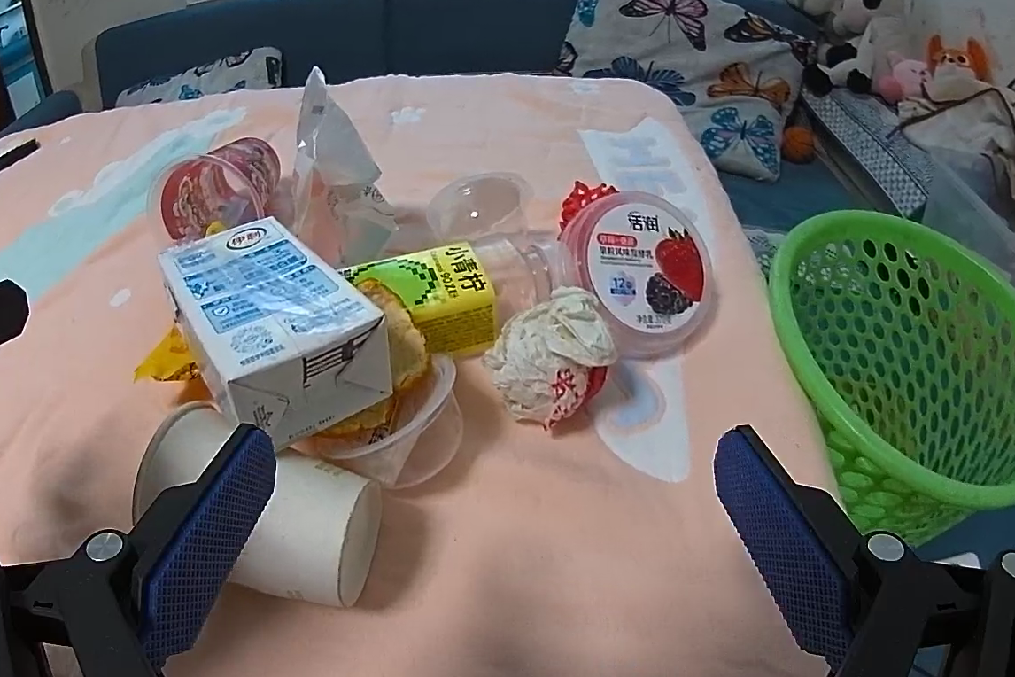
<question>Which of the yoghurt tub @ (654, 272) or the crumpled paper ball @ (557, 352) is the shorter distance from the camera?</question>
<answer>the crumpled paper ball</answer>
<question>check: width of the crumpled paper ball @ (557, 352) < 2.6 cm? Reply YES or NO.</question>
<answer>NO</answer>
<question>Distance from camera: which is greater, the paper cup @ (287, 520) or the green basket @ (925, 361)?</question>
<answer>the green basket</answer>
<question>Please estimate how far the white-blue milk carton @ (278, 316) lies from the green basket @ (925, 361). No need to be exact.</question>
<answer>about 52 cm</answer>
